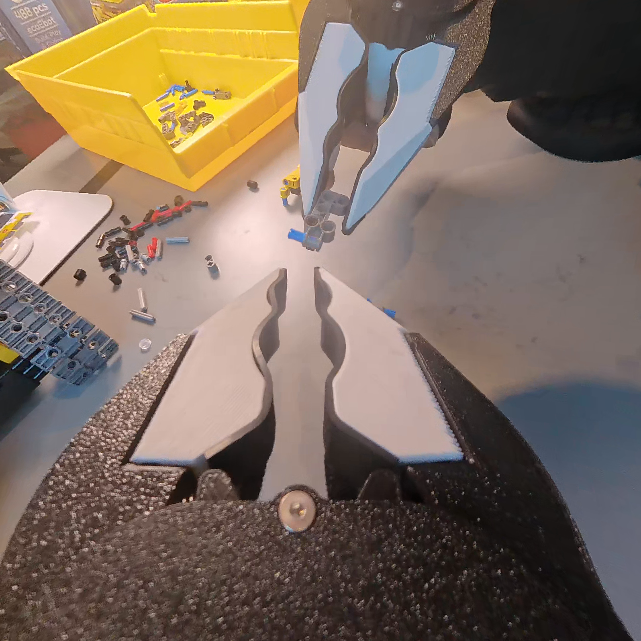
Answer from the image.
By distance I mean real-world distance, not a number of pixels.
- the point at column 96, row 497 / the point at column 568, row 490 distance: 19.0 cm
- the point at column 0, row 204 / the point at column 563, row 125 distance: 56.6 cm
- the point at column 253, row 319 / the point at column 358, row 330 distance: 3.3 cm
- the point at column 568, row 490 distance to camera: 15.9 cm
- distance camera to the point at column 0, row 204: 33.6 cm
